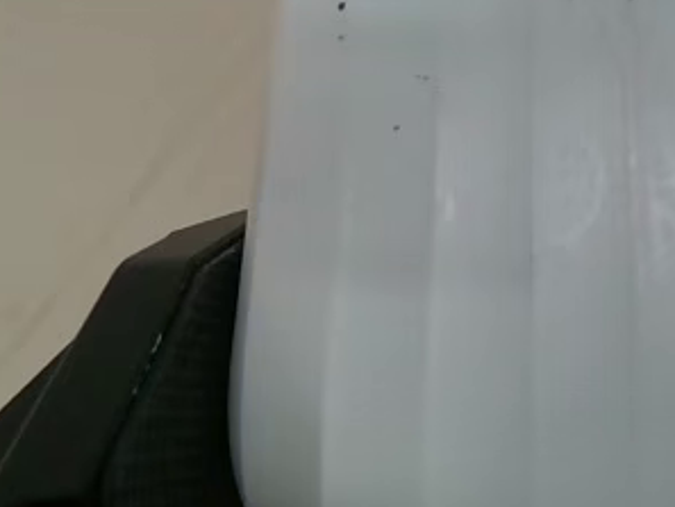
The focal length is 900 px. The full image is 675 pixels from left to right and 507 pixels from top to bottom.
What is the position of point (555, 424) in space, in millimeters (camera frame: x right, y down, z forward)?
(16, 12, 64)

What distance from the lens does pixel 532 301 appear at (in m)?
0.07

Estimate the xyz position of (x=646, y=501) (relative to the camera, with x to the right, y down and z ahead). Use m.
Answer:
(0.022, 0.018, 0.062)

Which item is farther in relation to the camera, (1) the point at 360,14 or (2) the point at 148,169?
(2) the point at 148,169

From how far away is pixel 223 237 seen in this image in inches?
3.43

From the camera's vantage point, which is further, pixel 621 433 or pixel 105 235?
pixel 105 235

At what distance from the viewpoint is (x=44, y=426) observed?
0.07 metres

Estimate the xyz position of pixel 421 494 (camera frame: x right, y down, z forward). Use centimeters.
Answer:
(0.6, 1.7, 6.5)

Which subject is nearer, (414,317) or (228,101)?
(414,317)

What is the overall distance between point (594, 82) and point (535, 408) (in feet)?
0.09

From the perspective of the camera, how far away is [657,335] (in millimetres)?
63

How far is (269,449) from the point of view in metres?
0.07

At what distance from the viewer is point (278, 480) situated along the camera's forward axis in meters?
0.07

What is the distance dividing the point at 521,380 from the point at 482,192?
0.049 feet

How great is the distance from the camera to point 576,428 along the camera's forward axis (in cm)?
6.3

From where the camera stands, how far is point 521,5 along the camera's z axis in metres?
0.07

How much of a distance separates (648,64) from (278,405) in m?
0.04

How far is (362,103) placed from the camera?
0.07 m

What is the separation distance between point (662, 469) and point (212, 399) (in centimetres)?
3.8
